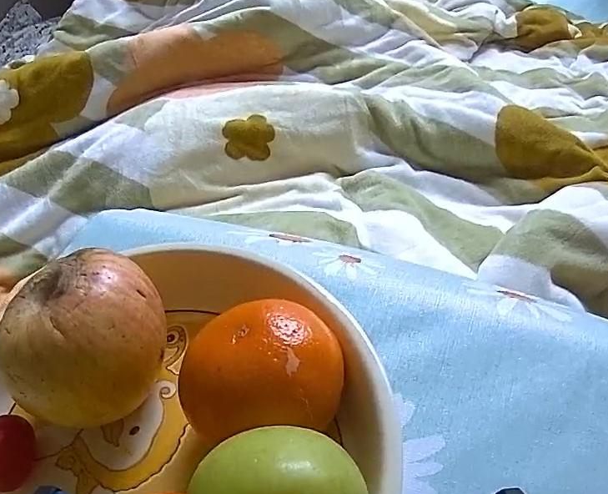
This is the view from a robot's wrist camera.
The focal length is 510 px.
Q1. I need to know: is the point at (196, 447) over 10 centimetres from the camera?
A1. yes

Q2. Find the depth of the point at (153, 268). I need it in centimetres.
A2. 22.7

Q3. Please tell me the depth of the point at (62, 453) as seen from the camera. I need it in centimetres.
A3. 19.0

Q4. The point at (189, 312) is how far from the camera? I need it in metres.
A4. 0.232

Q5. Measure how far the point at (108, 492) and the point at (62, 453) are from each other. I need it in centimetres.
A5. 3.2

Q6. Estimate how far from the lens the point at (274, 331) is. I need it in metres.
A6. 0.165

